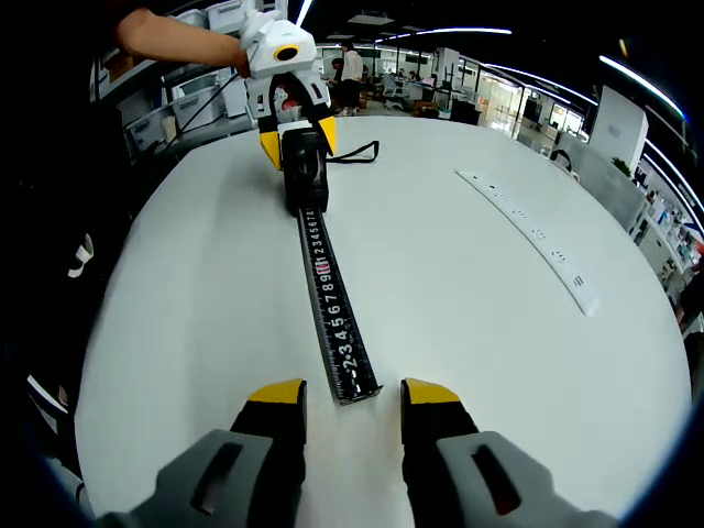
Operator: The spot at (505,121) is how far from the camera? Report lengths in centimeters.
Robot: It's roughly 378.3 cm from the lens.
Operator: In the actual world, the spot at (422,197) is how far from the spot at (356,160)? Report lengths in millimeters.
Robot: Looks like 132 mm.
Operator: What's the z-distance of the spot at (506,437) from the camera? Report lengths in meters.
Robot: 0.100 m or so.
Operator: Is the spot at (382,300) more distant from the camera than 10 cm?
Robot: Yes
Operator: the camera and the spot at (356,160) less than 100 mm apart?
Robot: No
